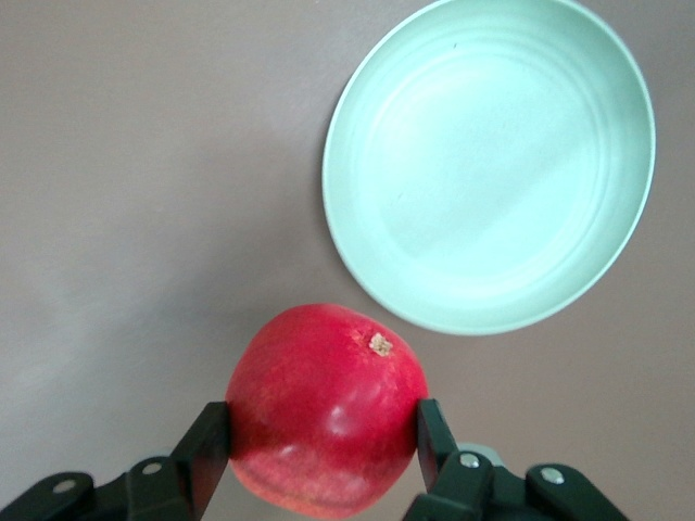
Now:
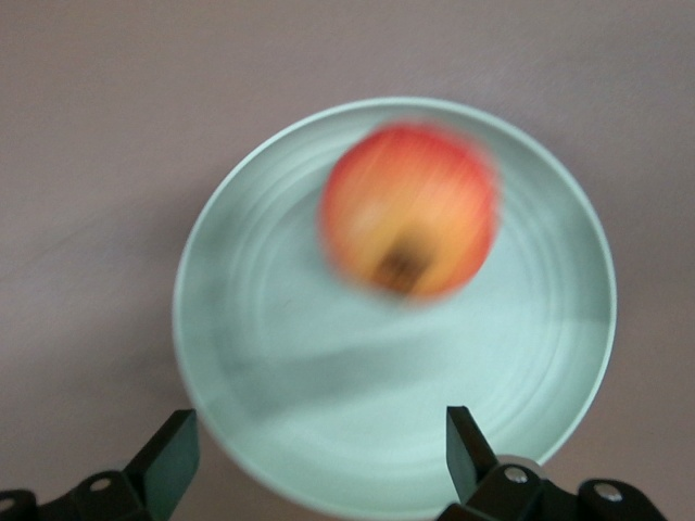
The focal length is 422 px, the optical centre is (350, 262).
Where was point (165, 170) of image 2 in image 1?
[275, 131]
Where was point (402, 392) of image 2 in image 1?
[506, 232]
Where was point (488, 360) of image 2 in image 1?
[562, 183]
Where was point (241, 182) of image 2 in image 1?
[343, 113]
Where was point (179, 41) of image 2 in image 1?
[252, 25]
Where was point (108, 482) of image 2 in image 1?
on the gripper
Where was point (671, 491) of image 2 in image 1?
out of view
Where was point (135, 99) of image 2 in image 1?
[234, 84]
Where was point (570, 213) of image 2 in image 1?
[592, 40]
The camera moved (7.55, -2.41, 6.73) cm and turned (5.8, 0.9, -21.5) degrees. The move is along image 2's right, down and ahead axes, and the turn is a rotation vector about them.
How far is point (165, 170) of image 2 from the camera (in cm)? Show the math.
In image 1: (275, 131)
Lens distortion: small
Corrected for the turn = (275, 131) rotated by (-5.8, -0.9, 21.5) degrees = (315, 157)
Shift in x = 315 − 165 = 150 px
Pixels from centre = 315 − 350 = -35 px
Depth = (focal length × move right − pixels from centre × move ahead) ÷ shift = (422 × 7.55 − (-35) × 6.73) ÷ 150 = (3186.1 − (-235.55)) ÷ 150 = 3421.65 ÷ 150 = 22.8 cm
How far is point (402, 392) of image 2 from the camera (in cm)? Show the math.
In image 1: (506, 232)
Lens distortion: small
Corrected for the turn = (506, 232) rotated by (-5.8, -0.9, 21.5) degrees = (492, 332)
Shift in x = 492 − 402 = 90 px
Pixels from centre = 492 − 350 = 142 px
Depth = (focal length × move right − pixels from centre × move ahead) ÷ shift = (422 × 7.55 − 142 × 6.73) ÷ 90 = (3186.1 − 955.66) ÷ 90 = 2230.44 ÷ 90 = 24.8 cm
